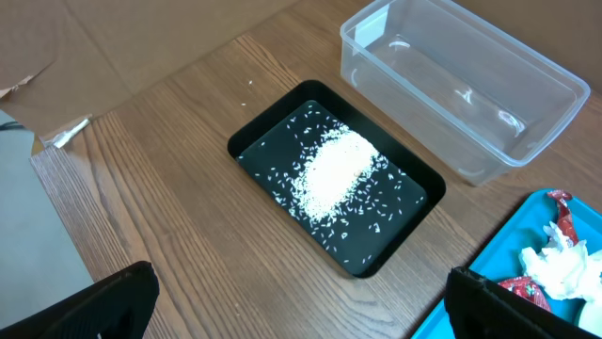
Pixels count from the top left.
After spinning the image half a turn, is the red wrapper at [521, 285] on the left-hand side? yes
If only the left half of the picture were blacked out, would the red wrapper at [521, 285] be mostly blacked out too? no
